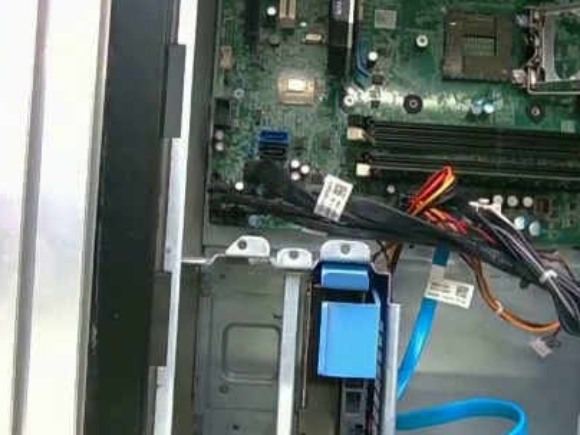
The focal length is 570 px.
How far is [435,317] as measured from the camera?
0.349 meters

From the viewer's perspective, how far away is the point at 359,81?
34.6 centimetres

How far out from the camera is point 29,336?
36.4 cm

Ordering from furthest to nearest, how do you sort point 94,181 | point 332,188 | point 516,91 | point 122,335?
1. point 94,181
2. point 516,91
3. point 332,188
4. point 122,335

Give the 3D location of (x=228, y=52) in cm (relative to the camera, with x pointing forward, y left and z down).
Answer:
(34.6, 3.6, -9.8)

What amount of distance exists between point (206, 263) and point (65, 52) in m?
0.236

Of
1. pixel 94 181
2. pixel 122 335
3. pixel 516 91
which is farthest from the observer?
pixel 94 181

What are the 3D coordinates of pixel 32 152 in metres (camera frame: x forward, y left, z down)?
(0.371, 0.162, -0.040)

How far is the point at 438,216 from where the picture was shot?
0.292m

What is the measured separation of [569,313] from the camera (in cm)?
26.4

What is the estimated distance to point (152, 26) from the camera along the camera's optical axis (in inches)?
7.51

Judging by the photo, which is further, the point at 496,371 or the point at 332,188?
the point at 496,371

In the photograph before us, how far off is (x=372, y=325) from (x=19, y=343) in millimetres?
262

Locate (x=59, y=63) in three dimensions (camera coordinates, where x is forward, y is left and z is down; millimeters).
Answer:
(375, 146, -97)

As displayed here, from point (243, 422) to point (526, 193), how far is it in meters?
0.221

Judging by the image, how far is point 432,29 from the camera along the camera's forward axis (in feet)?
1.137

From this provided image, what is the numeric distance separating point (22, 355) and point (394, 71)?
0.291 meters

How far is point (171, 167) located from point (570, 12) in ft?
0.885

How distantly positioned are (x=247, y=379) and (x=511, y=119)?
0.226 metres

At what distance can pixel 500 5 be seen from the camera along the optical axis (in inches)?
13.57

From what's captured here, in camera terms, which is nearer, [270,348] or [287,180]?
[287,180]

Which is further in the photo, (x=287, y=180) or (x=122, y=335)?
(x=287, y=180)

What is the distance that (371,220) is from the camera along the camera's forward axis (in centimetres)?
26.8
